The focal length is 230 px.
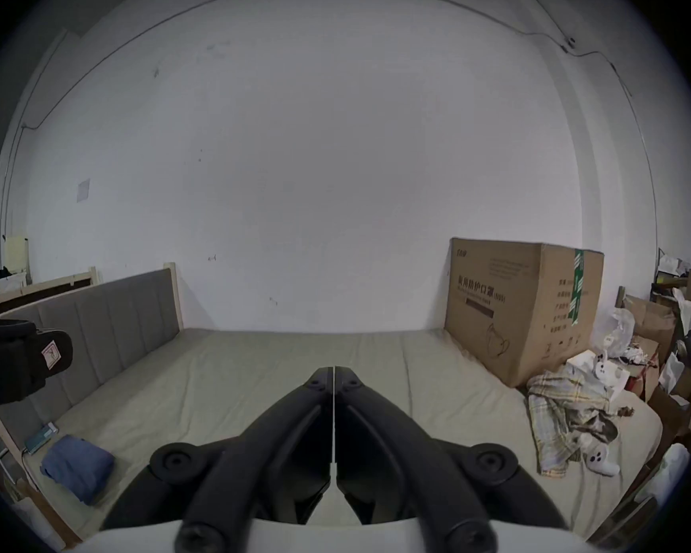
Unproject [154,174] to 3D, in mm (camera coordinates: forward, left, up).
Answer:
(925, 1128, 615)

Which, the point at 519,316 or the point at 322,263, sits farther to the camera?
the point at 322,263

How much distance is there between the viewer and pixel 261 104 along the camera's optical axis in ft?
2.994

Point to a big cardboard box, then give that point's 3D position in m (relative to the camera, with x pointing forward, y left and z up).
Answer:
(522, 305), at (0.601, -0.588, -0.095)

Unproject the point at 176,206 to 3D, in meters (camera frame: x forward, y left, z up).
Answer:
(0.976, 0.925, 0.388)

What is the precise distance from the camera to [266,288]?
3.554 ft

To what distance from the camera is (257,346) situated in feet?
3.067

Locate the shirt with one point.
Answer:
(77,469)

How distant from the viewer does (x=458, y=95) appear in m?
0.935

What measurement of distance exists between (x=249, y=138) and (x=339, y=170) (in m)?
0.505

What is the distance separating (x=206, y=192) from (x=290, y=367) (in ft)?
3.142

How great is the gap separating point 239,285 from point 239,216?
348mm

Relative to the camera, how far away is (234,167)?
3.180ft

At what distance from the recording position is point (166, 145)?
90.1 centimetres

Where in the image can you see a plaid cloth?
[568, 416]

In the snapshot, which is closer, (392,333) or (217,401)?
(217,401)

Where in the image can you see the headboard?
[118, 318]

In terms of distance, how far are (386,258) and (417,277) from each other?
0.195 metres

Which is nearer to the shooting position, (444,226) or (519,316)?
(519,316)

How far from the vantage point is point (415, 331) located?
1.144 meters

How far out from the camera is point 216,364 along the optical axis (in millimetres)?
751
